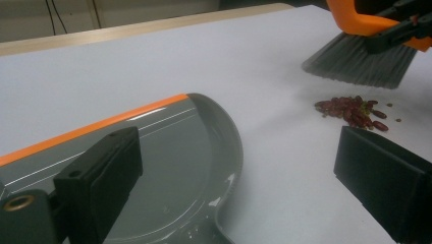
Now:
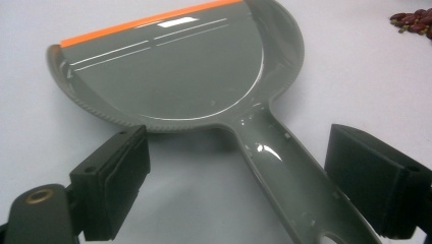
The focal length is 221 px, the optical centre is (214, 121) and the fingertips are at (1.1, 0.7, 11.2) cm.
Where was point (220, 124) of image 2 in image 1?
[170, 239]
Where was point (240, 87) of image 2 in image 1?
[191, 193]
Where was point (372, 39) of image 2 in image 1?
[303, 124]
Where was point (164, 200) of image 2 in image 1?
out of view
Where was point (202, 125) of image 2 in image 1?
[156, 242]
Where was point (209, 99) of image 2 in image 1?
[162, 204]
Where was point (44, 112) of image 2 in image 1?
out of view
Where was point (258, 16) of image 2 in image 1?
[203, 113]
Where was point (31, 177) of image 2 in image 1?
out of view
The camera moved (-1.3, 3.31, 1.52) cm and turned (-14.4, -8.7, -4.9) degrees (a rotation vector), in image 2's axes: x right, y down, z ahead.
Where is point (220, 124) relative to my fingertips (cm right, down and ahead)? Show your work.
Same point in image 1: (170, 239)
Lens distortion: small
Without the rotation = (170, 239) rotated by (14.4, 8.7, 4.9) degrees = (200, 171)
Parallax in y = 171 - 124 = 47 px
Pixels from centre = 171 - 121 = 50 px
Depth = (focal length * move down - pixels from centre * move ahead) / parallax = (221 * 3.31 - 50 * 1.52) / 47 = (731.51 - 76) / 47 = 655.51 / 47 = 13.9 cm
Right of the camera = (x - centre x) * depth / focal length = (220 - 214) * 13.9 / 221 = 0.4 cm
Down from the camera = (y - centre y) * depth / focal length = (124 - 121) * 13.9 / 221 = 0.2 cm
From the fingertips = (right, down, depth) - fingertips = (0.4, 0.2, 13.9) - (1.1, 0.7, 11.2) = (-0.7, -0.5, 2.7) cm
Would closing now pinch that exact spot? no
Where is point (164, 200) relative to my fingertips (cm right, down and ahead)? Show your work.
Same point in image 1: out of view, so can't triangulate
Depth by eye ~ 12.5 cm
Right of the camera = (x - centre x) * depth / focal length = (164 - 214) * 12.5 / 221 = -2.8 cm
Down from the camera = (y - centre y) * depth / focal length = (200 - 121) * 12.5 / 221 = 4.5 cm
From the fingertips = (right, down, depth) - fingertips = (-2.8, 4.5, 12.5) - (1.1, 0.7, 11.2) = (-3.9, 3.8, 1.3) cm
Would closing now pinch that exact spot? no
